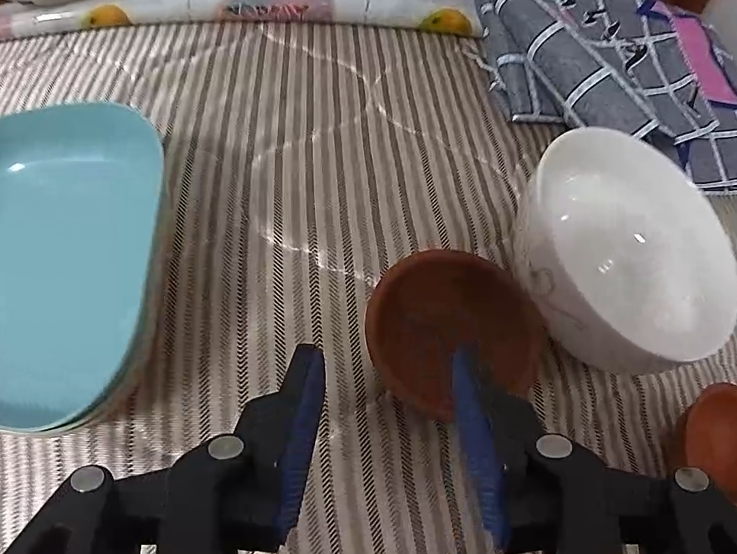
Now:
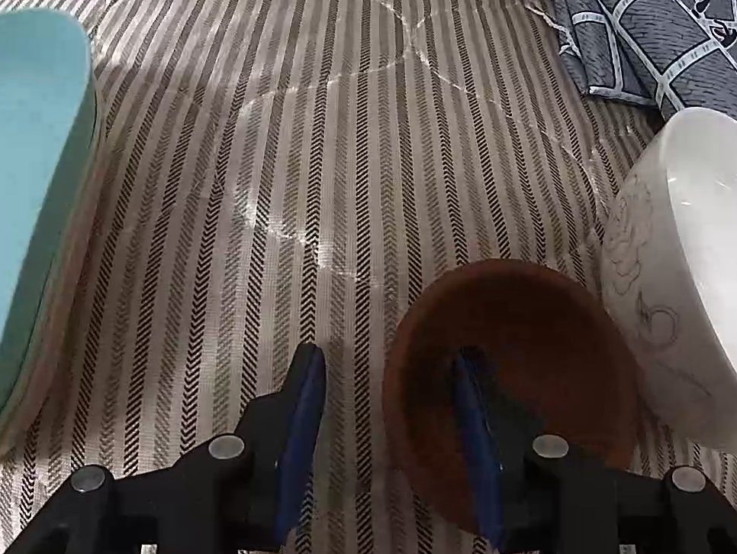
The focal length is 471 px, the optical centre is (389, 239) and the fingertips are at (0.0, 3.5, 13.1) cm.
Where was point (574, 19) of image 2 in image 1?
[499, 61]
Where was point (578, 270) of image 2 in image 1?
[503, 255]
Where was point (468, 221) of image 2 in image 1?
[419, 227]
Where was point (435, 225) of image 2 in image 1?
[395, 232]
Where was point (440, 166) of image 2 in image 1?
[397, 191]
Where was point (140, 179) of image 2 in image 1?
[189, 219]
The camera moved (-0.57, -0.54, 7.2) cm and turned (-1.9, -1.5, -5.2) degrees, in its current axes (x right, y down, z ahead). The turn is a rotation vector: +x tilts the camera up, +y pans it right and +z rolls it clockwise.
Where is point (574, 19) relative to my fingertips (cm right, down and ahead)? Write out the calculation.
Same point in image 1: (499, 61)
Lens distortion: too large to triangulate
Depth by eye ≈ 21.3 cm
Right of the camera ≈ 9.6 cm
Down from the camera ≈ -11.5 cm
From the fingertips = (right, down, depth) - fingertips = (9.6, -11.5, 21.3) - (0.0, 3.5, 13.1) = (9.6, -15.0, 8.2) cm
Would the fingertips close on that exact spot? no
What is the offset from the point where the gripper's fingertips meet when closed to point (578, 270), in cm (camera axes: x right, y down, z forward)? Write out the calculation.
Same point in image 1: (503, 255)
Lens distortion: too large to triangulate
Depth by eye ≈ 16.4 cm
Right of the camera ≈ 7.0 cm
Down from the camera ≈ 1.1 cm
From the fingertips = (right, down, depth) - fingertips = (7.0, 1.1, 16.4) - (0.0, 3.5, 13.1) = (7.0, -2.4, 3.3) cm
Would the fingertips close on that exact spot? no
